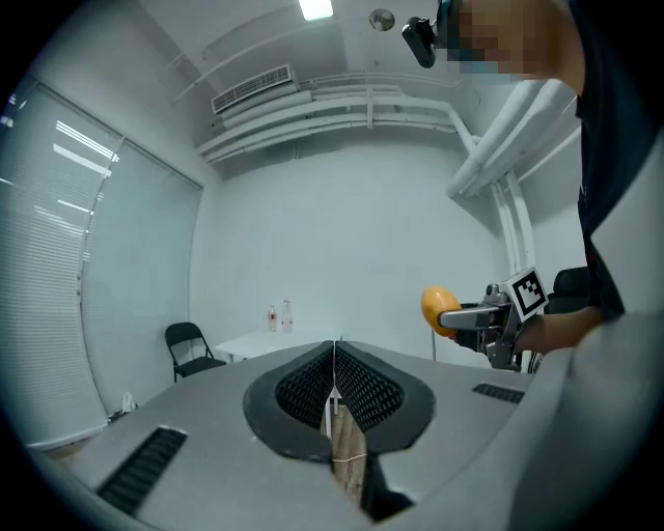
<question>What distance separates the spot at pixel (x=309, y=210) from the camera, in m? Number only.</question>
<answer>1.554</answer>
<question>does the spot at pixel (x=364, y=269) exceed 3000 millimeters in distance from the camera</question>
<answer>Nope.</answer>
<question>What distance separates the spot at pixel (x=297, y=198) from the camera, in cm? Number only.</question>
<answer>159.9</answer>
